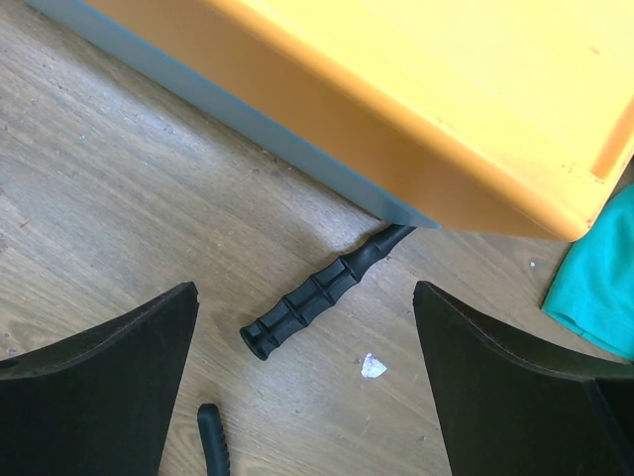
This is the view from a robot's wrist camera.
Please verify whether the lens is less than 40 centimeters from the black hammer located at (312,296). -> Yes
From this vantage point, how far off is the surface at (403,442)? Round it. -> About 25 centimeters.
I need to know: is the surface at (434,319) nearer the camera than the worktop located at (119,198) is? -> Yes
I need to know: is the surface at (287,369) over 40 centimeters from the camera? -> No
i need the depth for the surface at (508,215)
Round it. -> Roughly 10 centimeters.
